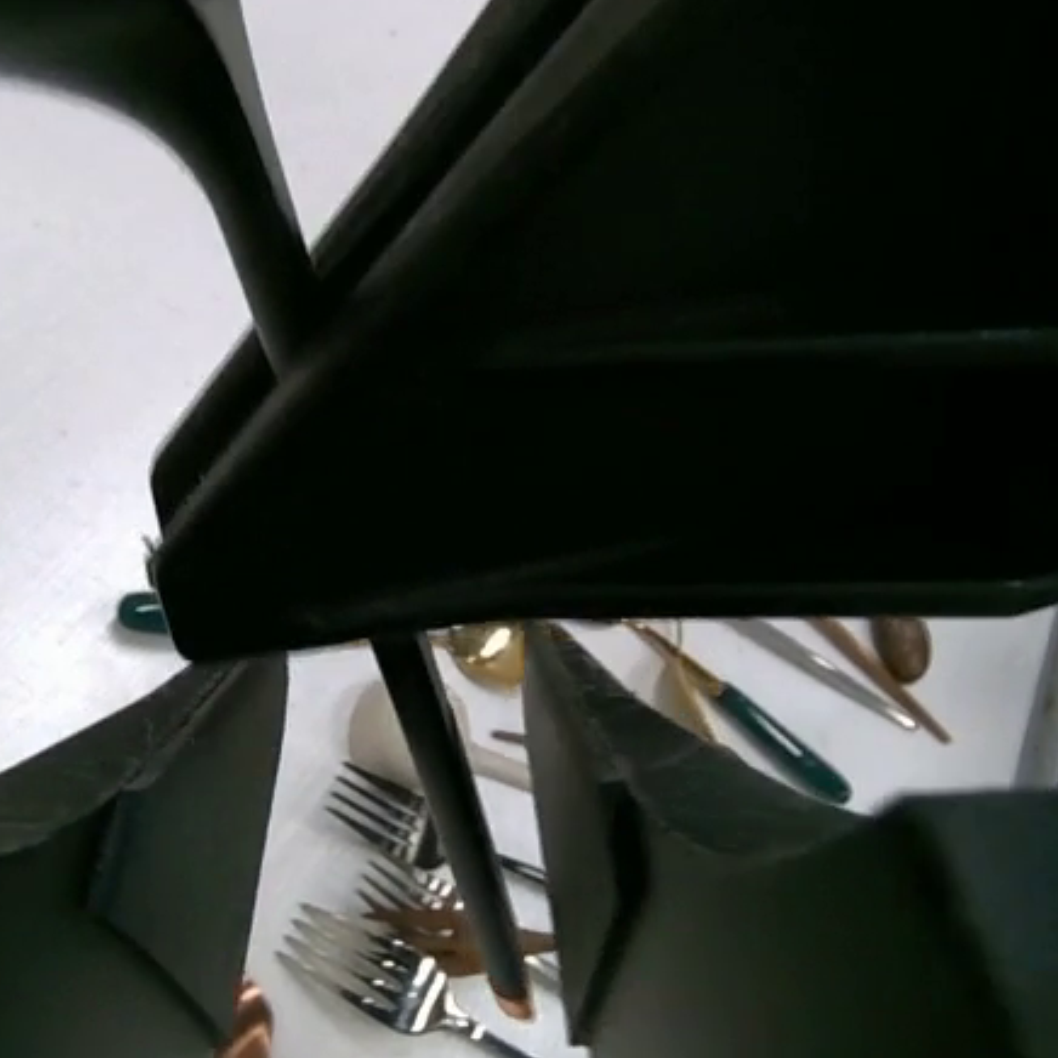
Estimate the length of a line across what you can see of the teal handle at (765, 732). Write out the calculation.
Actual size ≈ 8.2 cm
Opposite edges: (719, 694), (845, 799)
Size in the image = √((845 − 719)² + (799 − 694)²) = 164 px
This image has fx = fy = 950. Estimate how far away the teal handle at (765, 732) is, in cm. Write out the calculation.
Distance = focal length × actual size / size in the image = 950 × 8.2 / 164 = 47.5 cm
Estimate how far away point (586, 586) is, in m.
0.085
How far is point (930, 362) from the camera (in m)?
0.075
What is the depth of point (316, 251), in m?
0.088
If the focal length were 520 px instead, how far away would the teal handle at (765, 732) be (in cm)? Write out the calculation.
Distance = focal length × actual size / size in the image = 520 × 8.2 / 164 = 26.0 cm
